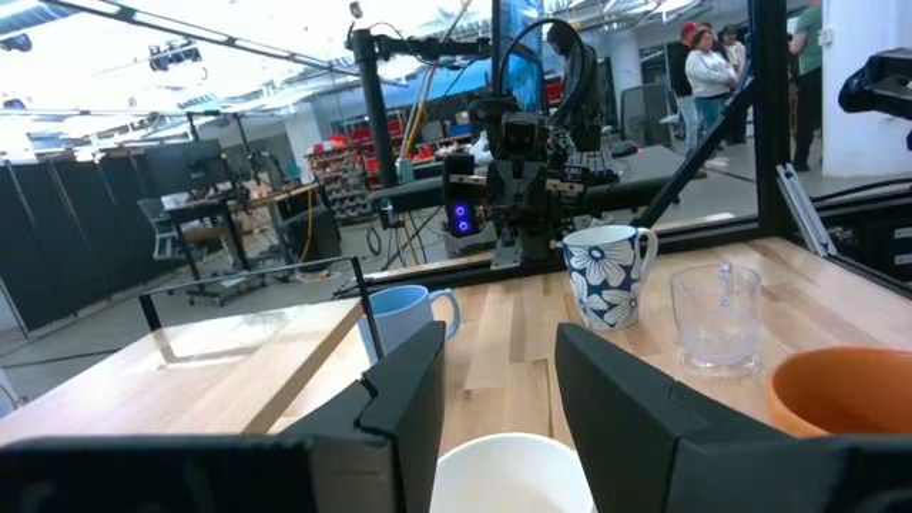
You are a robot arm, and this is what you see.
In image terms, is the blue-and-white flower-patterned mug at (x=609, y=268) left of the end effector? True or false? false
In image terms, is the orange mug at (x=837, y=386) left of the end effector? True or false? false
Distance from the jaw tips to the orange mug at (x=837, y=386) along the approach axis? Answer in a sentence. In the pointing direction, the distance still to close between the jaws and the orange mug at (x=837, y=386) is 0.12 metres.
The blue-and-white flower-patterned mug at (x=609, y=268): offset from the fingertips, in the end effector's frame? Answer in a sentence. In the end effector's own frame, reaching the blue-and-white flower-patterned mug at (x=609, y=268) takes a move of 0.15 metres to the right, 0.12 metres down and 0.38 metres forward.
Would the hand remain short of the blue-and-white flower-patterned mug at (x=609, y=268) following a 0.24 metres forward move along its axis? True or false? true
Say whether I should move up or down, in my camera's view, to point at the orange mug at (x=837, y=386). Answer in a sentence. In the gripper's camera frame, the direction toward the orange mug at (x=837, y=386) is down.
